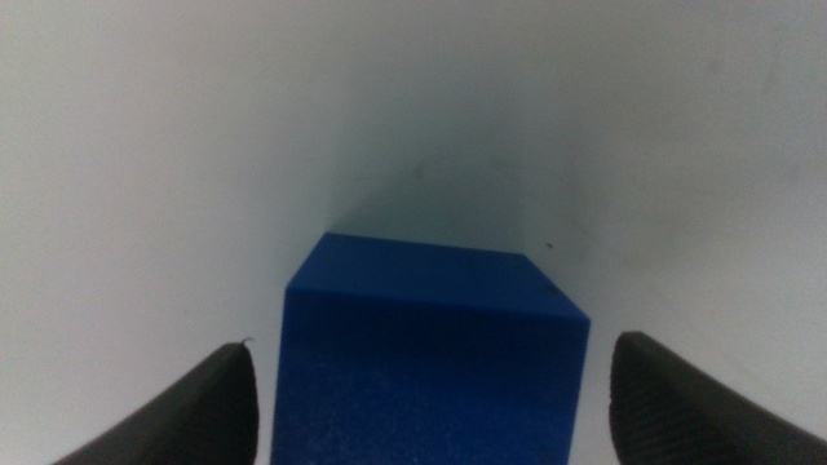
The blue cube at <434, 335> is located 0.8 in from the end effector's fingertips.
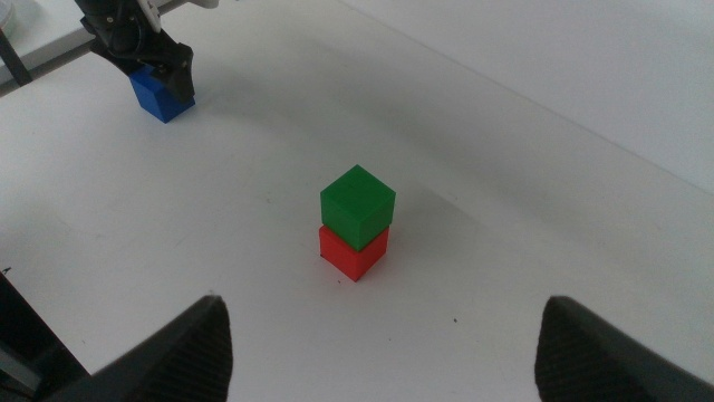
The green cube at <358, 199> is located 13.2 in from the end effector's fingertips.
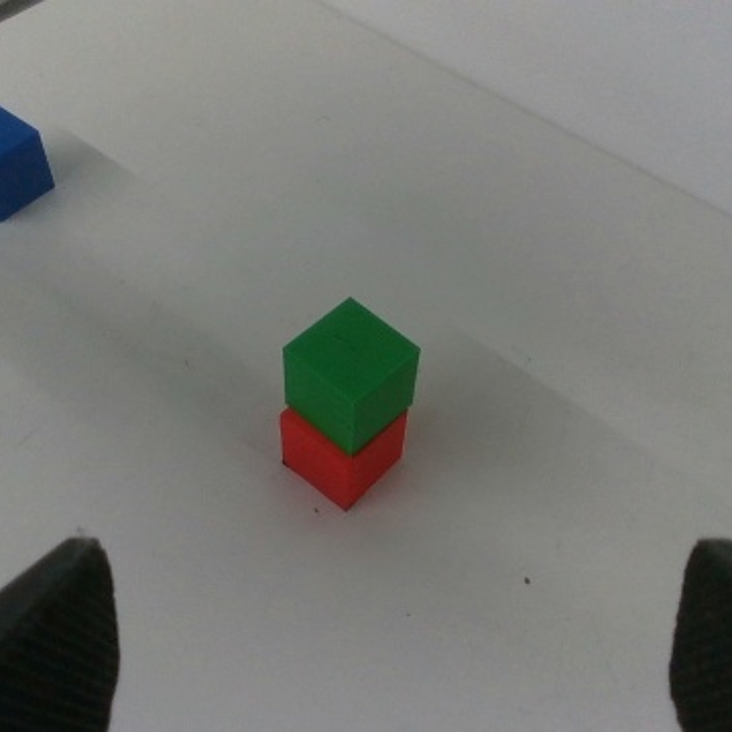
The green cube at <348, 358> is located 13.3 in from the end effector's fingertips.
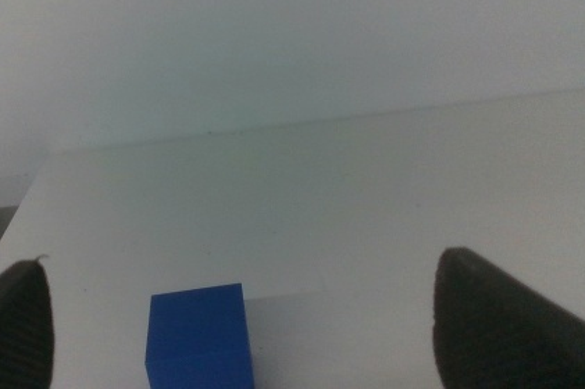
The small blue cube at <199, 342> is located 8.0 in from the end effector's fingertips.
